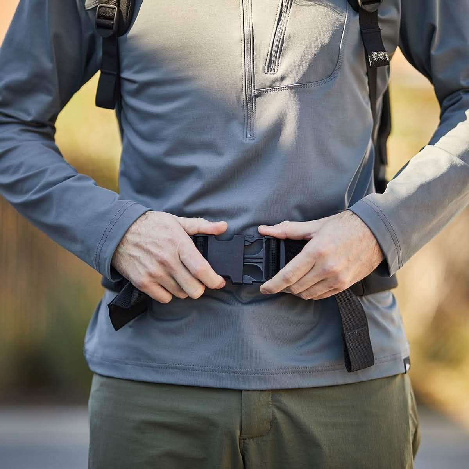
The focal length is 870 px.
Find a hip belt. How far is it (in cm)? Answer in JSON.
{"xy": [262, 269], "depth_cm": 103.3}
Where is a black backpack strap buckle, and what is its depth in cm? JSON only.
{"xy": [243, 256], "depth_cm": 103.0}
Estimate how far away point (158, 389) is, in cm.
106.4
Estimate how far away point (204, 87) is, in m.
1.078
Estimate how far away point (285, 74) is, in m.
1.065
